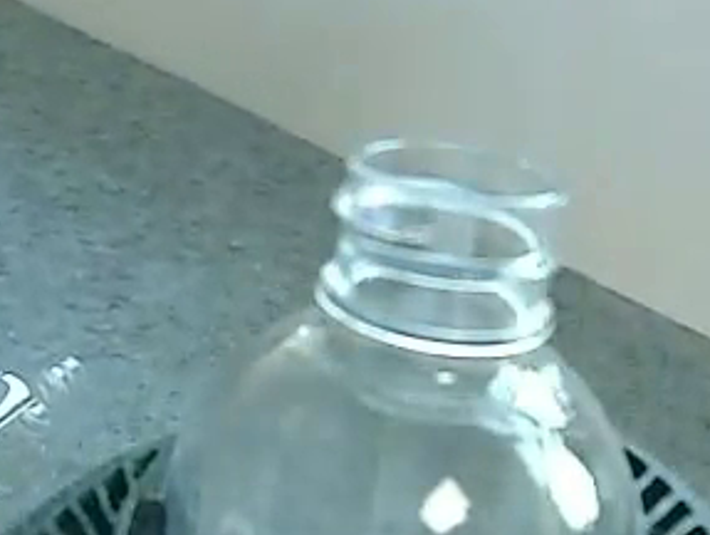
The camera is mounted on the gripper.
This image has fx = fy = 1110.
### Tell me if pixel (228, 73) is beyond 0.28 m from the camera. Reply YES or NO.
YES.

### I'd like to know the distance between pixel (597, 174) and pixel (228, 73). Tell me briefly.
Around 0.209 m.

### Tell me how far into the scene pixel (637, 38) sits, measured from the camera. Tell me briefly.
Estimated at 0.467 m.

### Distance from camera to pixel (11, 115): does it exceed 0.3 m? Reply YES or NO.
YES.

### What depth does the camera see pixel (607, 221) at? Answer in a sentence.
That's 0.496 m.

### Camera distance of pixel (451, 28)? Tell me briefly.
Maybe 0.512 m.

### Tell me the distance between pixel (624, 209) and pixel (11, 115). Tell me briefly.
Looks like 0.285 m.

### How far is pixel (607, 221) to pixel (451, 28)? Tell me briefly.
roughly 0.113 m

